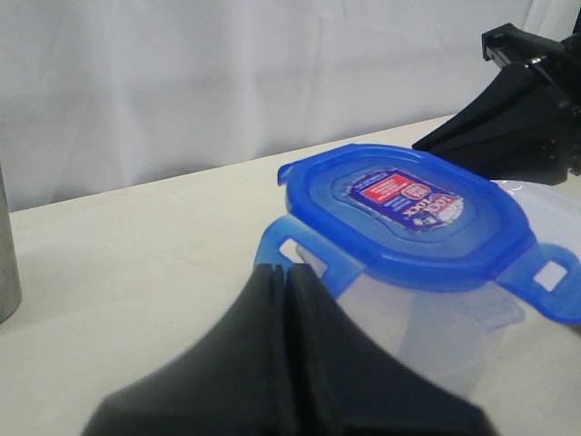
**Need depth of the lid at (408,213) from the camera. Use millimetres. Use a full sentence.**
In camera coordinates, the lid at (408,213) has a depth of 160 mm.

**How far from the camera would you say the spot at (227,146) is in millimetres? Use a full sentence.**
The range from the camera to the spot at (227,146) is 586 mm.

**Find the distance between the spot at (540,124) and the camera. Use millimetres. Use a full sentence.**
The distance between the camera and the spot at (540,124) comes out to 234 mm.

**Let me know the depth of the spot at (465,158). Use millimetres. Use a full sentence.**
The spot at (465,158) has a depth from the camera of 252 mm.

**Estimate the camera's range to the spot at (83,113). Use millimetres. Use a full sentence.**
The camera sees the spot at (83,113) at a depth of 468 mm.

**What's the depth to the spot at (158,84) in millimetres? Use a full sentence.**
The z-distance from the camera to the spot at (158,84) is 498 mm.

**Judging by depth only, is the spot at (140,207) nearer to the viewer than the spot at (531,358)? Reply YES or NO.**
NO

